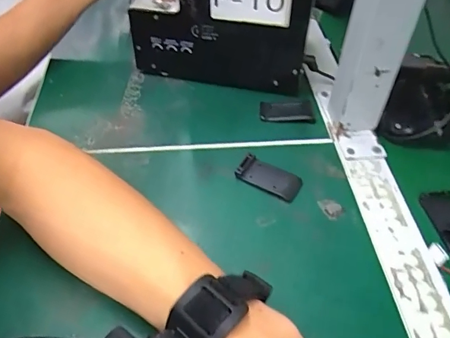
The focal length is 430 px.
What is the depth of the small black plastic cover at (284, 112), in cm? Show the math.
Opposite edges: (259, 111), (313, 111)
Actual span ≈ 5.5 cm
Span in pixels = 313 - 259 = 54 px
Depth = focal length · actual span / span in pixels = 430 · 5.5 / 54 = 43.8 cm
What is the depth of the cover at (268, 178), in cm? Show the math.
Opposite edges: (239, 164), (298, 192)
Actual span ≈ 5.8 cm
Span in pixels = √((298 - 239)² + (192 - 164)²) = 65 px
Depth = focal length · actual span / span in pixels = 430 · 5.8 / 65 = 38.4 cm
